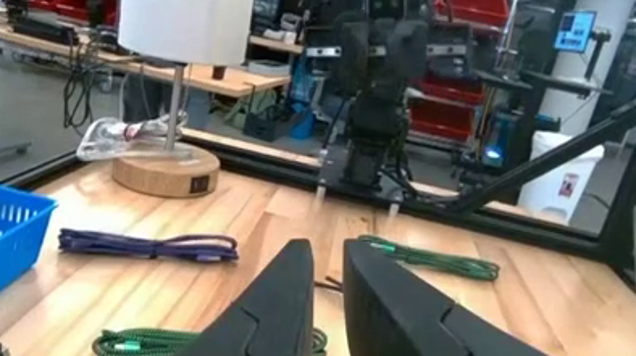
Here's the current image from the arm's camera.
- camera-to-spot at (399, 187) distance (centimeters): 80
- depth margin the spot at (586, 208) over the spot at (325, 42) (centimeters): 353
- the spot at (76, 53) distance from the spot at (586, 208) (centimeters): 375
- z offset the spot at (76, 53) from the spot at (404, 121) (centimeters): 141
